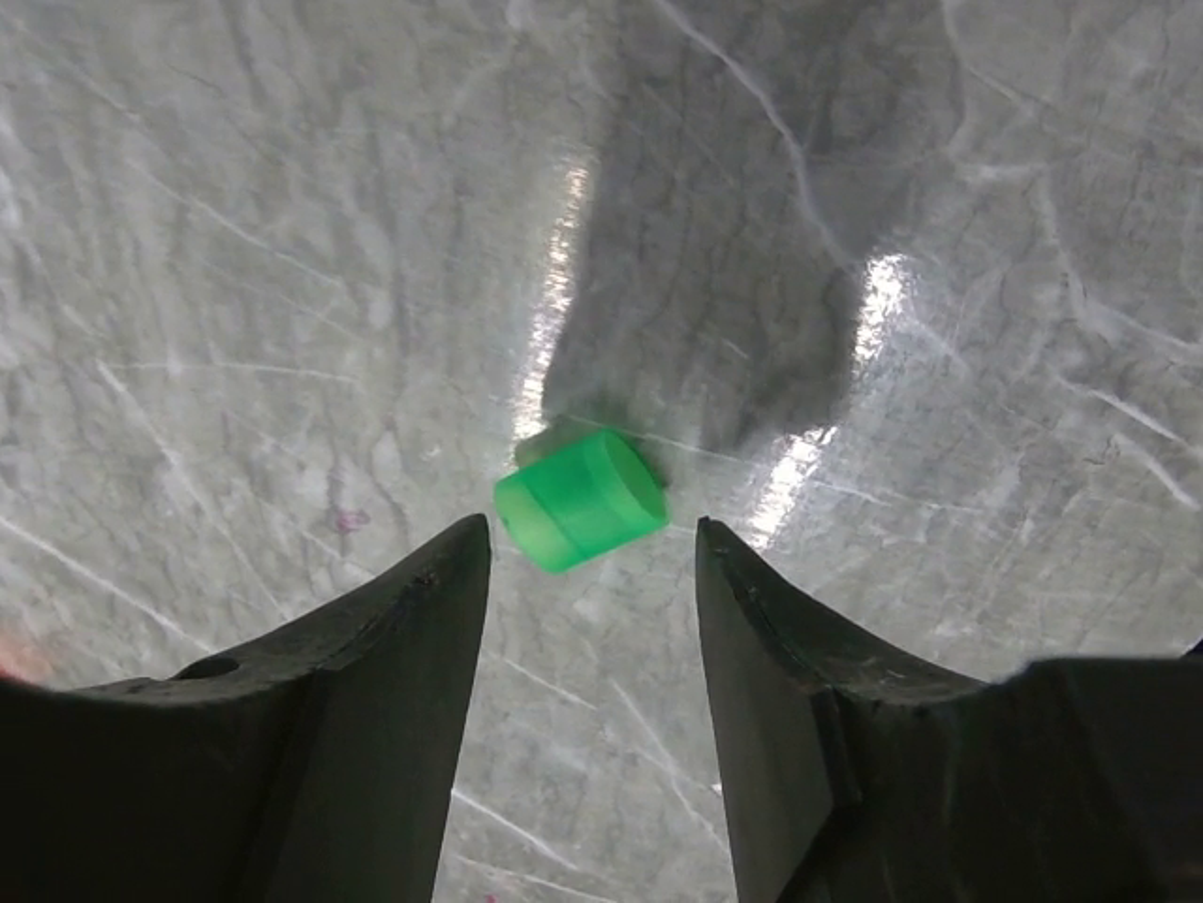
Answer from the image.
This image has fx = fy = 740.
<question>depth of the desk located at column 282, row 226
Answer in cm. Tell me briefly.</question>
<answer>The desk appears at a camera distance of 15.1 cm.</answer>
<question>If I'm looking through this camera, how far away is the green cap in cm? Answer in a sentence.</question>
<answer>From the viewpoint of this photo, the green cap is 15.7 cm away.</answer>
<question>Is the width of the green cap above 5 cm? Yes or no?</question>
<answer>No</answer>
